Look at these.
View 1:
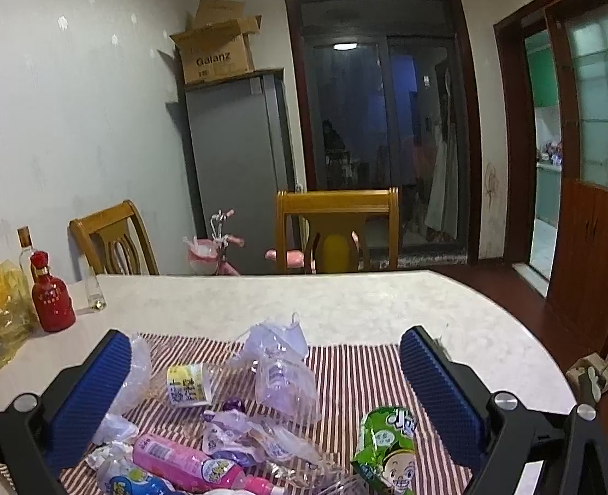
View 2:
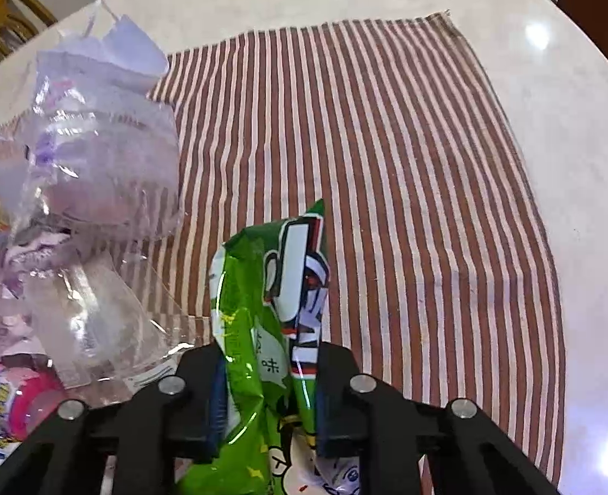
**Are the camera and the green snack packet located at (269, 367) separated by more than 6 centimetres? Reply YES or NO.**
YES

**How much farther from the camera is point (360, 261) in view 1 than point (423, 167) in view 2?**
89.0 centimetres

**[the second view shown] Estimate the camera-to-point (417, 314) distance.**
roughly 15.2 centimetres

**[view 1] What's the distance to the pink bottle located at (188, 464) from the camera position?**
roughly 28.1 centimetres

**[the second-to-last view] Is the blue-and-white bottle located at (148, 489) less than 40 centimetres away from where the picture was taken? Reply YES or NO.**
YES

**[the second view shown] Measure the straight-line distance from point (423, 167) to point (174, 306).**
roughly 15.8 centimetres

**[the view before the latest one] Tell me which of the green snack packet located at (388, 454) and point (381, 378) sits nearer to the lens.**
the green snack packet located at (388, 454)

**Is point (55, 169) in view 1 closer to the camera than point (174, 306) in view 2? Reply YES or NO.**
NO

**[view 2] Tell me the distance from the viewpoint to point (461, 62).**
roughly 20.3 centimetres

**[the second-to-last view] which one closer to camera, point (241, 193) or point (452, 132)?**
point (241, 193)

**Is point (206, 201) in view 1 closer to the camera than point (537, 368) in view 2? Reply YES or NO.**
NO

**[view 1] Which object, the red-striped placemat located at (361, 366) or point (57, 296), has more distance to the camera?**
point (57, 296)

